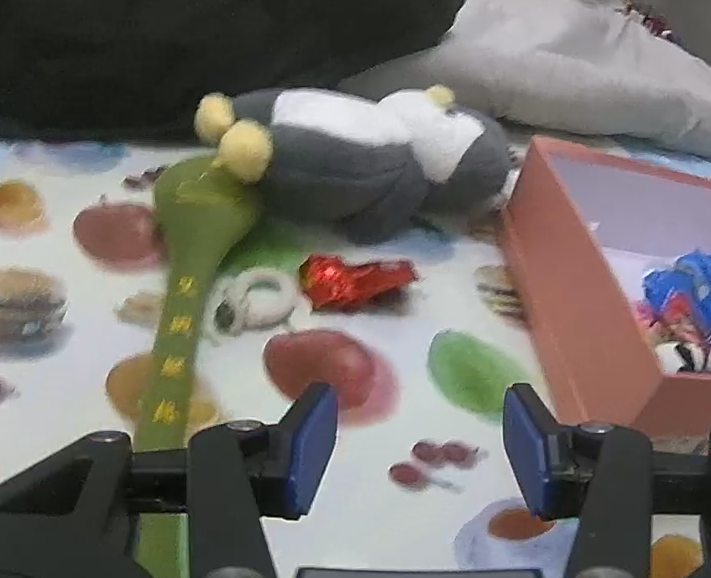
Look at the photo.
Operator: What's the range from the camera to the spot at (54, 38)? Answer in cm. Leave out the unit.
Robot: 57.7
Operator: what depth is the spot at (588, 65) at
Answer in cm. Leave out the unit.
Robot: 86.0
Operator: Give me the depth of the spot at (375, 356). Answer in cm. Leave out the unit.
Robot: 49.1
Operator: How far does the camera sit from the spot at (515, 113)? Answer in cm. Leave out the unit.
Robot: 84.6
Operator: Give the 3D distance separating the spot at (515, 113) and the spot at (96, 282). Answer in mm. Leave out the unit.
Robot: 619
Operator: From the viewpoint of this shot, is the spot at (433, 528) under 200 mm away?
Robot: No.
